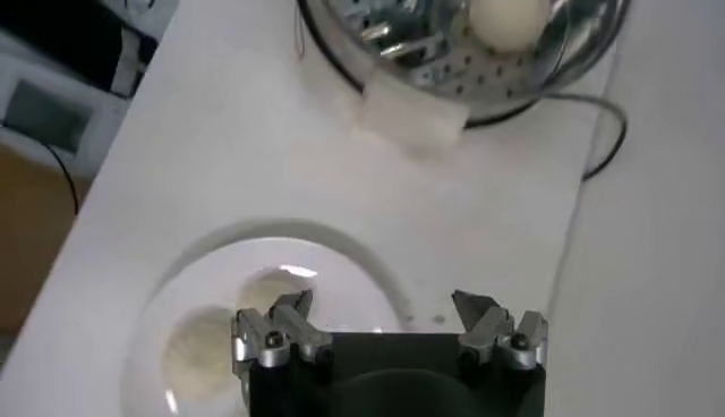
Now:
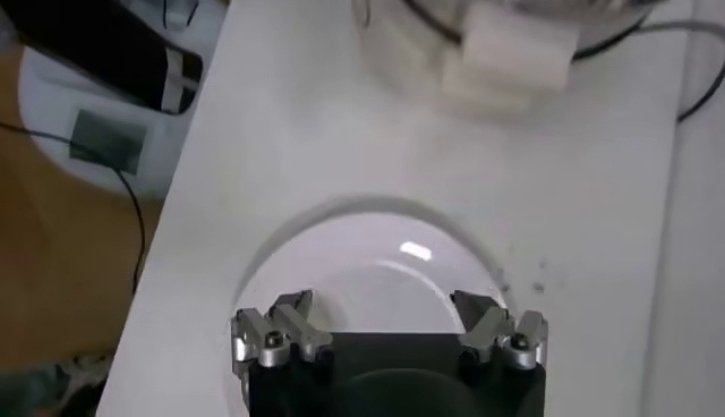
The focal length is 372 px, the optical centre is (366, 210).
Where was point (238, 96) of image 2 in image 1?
[172, 107]
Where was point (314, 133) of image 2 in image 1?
[244, 151]
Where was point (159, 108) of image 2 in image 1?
[108, 89]
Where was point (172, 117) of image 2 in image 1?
[121, 100]
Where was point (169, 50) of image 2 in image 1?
[124, 31]
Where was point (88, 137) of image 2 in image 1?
[27, 109]
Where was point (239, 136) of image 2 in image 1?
[168, 146]
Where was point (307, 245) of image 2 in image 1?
[221, 260]
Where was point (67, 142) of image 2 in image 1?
[3, 110]
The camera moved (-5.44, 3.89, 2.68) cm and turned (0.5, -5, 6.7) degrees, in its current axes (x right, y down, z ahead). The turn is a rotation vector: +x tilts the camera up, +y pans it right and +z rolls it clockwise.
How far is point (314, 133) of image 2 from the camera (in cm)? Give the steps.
In image 1: (244, 151)
Lens distortion: small
Without the rotation = (244, 151) rotated by (-0.5, 5, -6.7) degrees = (273, 168)
Disparity in x = 273 - 314 = -41 px
Pixels from centre = 273 - 366 = -93 px
Depth = (focal length * move right - pixels from centre * move ahead) / disparity = (372 * (-5.44) - (-93) * 2.68) / (-41) = (-2023.68 - (-249.24)) / (-41) = -1774.44 / (-41) = 43.3 cm
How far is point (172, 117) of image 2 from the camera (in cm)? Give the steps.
In image 1: (121, 100)
Lens distortion: small
Without the rotation = (121, 100) rotated by (-0.5, 5, -6.7) degrees = (155, 135)
Disparity in y = 135 - 117 = 18 px
Pixels from centre = 135 - 210 = -75 px
Depth = (focal length * move down - pixels from centre * move ahead) / disparity = (372 * 3.89 - (-75) * 2.68) / 18 = (1447.08 - (-201)) / 18 = 1648.08 / 18 = 91.6 cm
